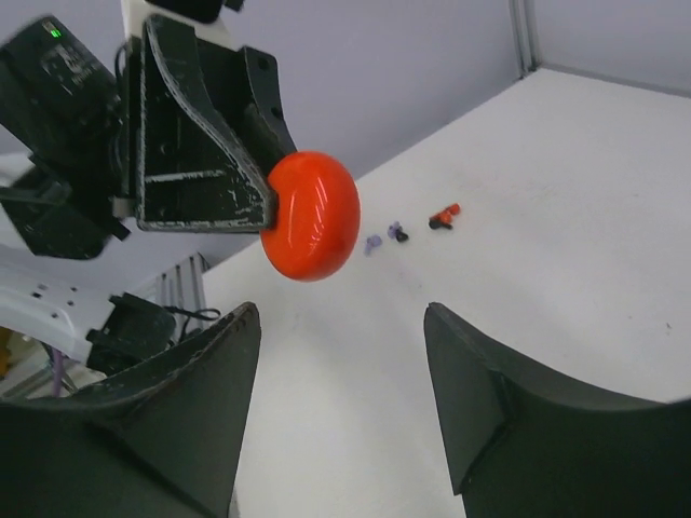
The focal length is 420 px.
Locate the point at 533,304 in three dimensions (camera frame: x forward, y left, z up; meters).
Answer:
(0.417, -0.186, -0.043)

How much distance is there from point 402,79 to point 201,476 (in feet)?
2.497

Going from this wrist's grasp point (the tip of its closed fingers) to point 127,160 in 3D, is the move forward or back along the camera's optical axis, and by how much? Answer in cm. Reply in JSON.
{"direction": "forward", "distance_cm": 5.4}

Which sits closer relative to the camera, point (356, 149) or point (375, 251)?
point (375, 251)

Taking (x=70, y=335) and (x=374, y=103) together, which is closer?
(x=70, y=335)

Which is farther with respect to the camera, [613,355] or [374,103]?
[374,103]

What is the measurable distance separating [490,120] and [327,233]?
63.7 centimetres

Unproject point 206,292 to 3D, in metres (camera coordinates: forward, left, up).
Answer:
(0.668, 0.223, -0.049)

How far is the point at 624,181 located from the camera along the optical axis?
18.96 inches

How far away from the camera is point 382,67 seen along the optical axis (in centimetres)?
71.8

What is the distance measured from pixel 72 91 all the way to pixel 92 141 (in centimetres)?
3.2

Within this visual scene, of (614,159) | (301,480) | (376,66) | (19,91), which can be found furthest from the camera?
(376,66)

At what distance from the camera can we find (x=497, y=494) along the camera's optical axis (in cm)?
8.2

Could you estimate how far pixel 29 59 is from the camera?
0.222 metres

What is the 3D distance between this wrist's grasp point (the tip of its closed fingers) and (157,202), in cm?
10.9

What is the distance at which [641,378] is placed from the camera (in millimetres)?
332

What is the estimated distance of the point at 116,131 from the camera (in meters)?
0.258

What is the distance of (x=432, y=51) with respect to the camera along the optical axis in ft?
2.409

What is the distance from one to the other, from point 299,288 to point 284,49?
14.77 inches

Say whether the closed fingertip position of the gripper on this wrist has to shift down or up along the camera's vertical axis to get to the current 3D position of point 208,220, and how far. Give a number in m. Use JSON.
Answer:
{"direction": "up", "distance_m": 0.035}

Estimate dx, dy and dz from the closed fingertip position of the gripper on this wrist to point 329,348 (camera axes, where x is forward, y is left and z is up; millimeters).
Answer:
(335, 18, -81)

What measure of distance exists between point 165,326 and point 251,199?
36.0 centimetres

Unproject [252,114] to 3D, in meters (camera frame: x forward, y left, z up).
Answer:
(0.209, 0.047, 0.073)

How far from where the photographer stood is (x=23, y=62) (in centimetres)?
22.1

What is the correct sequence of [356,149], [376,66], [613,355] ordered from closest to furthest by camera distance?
[613,355] < [376,66] < [356,149]

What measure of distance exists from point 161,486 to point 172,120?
0.570ft

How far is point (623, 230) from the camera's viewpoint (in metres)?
0.436
